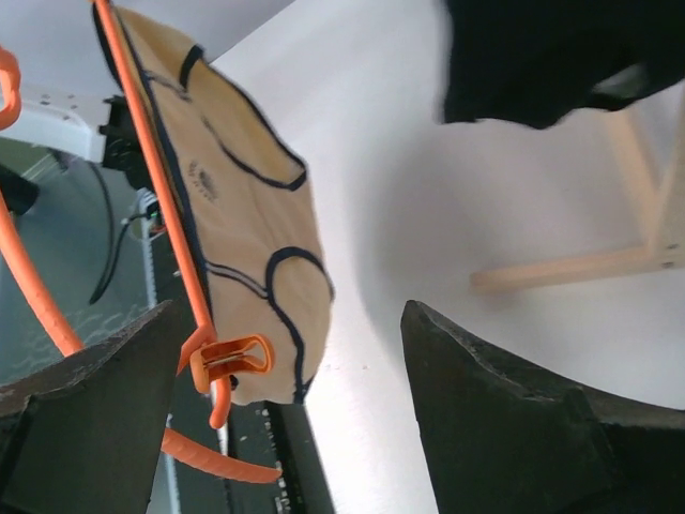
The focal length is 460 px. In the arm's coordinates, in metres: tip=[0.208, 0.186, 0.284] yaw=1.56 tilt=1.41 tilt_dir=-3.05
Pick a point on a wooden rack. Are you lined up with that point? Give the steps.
Wooden rack: pixel (672, 203)
Where the gripper would land if lowered straight down: (480, 420)
Error right in the picture ≈ 0.146 m
Error up in the picture ≈ 0.097 m
Picture right, in the arm's axes = (cos(yaw), sin(yaw)) = (cos(1.56), sin(1.56)) = (0.011, 1.000)
Picture up, in the arm's axes = (-sin(yaw), cos(yaw)) = (-1.000, 0.011)
Move = error right × picture right + error up × picture up = 0.146 × (0.011, 1.000) + 0.097 × (-1.000, 0.011) = (-0.095, 0.147) m
Target = tip + move = (0.208, 0.186) + (-0.095, 0.147) = (0.113, 0.333) m
Distance to move = √((-0.095)² + 0.147²) = 0.175 m
Lined up (within 0.02 m)? 0.175 ≥ 0.02, so no
